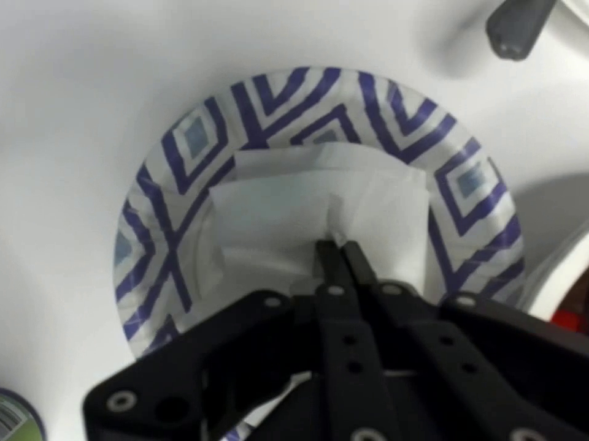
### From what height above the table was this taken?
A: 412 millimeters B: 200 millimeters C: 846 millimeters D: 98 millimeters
B

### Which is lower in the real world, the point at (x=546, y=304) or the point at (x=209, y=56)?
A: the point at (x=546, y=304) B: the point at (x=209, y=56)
B

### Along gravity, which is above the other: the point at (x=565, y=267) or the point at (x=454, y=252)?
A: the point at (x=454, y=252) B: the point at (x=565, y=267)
B

